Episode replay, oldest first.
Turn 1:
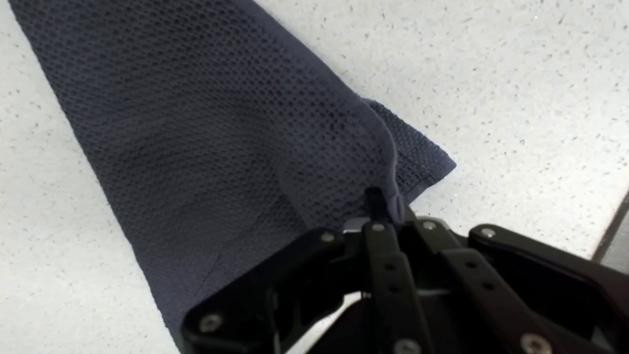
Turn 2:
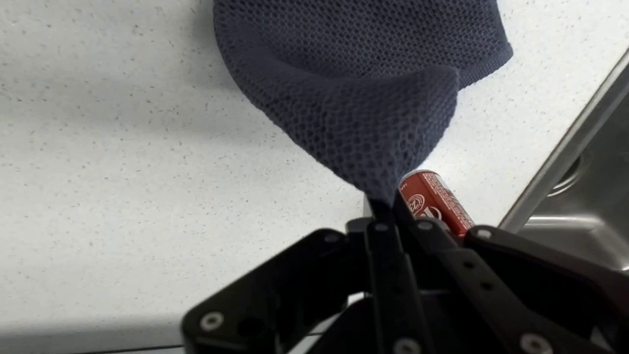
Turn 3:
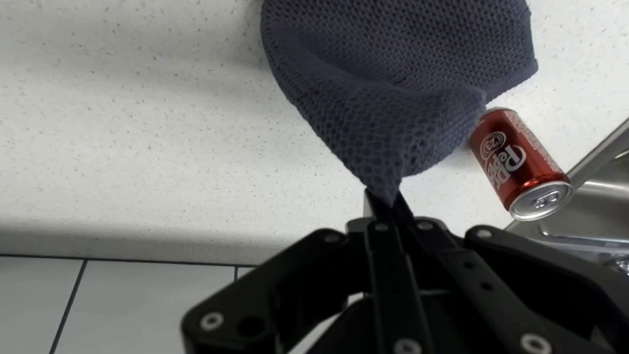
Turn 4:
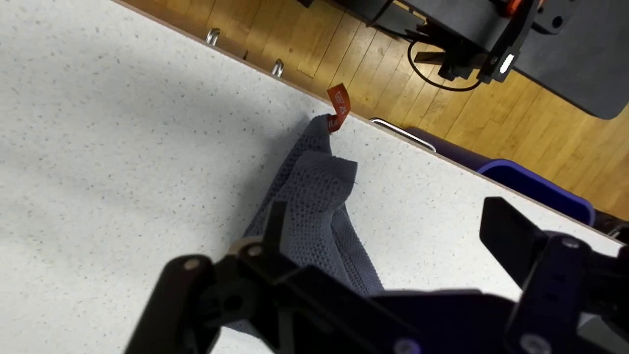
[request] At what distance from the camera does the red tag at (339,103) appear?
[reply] 10.3 inches
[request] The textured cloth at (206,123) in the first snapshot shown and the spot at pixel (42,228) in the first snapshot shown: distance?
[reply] 7.0 inches
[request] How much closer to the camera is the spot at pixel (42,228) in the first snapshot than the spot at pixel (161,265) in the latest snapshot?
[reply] 1.9 inches
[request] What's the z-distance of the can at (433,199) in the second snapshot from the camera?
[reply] 14.3 inches
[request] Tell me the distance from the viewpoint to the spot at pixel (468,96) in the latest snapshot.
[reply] 49.0 inches
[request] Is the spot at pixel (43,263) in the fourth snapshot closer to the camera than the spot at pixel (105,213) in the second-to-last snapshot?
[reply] Yep
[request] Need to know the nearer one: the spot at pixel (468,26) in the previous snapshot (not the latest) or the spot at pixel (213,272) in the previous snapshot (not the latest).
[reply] The spot at pixel (468,26) in the previous snapshot (not the latest)
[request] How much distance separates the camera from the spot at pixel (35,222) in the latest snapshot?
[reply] 12.1 inches
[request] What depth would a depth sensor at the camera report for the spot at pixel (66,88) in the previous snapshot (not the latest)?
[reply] 12.0 inches
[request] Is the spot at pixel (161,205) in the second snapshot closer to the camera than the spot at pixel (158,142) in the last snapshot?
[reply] Nope
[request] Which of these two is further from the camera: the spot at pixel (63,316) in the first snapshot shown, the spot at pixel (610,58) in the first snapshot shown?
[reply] The spot at pixel (63,316) in the first snapshot shown
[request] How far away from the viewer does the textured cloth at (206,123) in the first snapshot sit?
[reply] 9.3 inches
